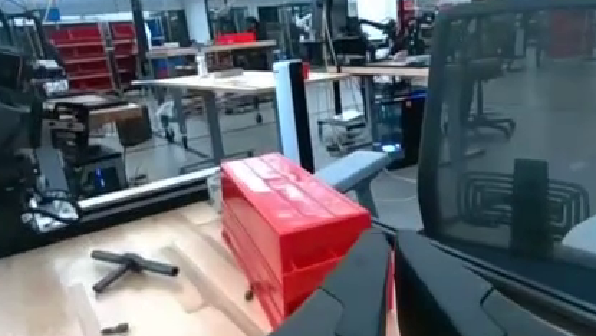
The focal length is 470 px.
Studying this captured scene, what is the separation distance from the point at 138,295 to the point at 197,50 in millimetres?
3974

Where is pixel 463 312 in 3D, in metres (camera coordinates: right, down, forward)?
(0.024, 0.021, 0.065)

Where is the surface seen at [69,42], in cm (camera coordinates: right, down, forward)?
(-189.4, -105.0, 412.1)

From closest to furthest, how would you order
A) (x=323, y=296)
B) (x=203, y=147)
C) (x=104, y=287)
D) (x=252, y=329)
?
(x=323, y=296) < (x=252, y=329) < (x=104, y=287) < (x=203, y=147)

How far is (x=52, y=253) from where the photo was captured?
2.101 ft

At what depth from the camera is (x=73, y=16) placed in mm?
4152

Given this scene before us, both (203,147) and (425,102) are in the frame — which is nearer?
(425,102)

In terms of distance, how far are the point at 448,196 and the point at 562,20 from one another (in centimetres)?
43.1

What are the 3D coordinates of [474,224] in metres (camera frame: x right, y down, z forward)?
(0.399, 0.128, 1.013)

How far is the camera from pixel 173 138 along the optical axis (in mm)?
4338

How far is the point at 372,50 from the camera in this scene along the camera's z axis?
366.6 cm

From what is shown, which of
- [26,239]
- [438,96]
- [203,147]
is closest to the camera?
[26,239]

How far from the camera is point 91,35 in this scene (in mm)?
4191

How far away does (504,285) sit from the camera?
16.10 inches

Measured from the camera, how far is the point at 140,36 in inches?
172.03

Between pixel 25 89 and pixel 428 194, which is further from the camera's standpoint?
pixel 428 194

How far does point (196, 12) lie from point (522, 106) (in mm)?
4083

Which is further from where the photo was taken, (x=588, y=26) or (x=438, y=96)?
(x=438, y=96)

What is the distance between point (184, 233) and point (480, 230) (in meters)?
0.666

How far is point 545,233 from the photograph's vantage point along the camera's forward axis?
2.995ft

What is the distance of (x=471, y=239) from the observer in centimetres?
102.1

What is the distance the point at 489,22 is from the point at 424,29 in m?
2.686

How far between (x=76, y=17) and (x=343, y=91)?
95.04 inches
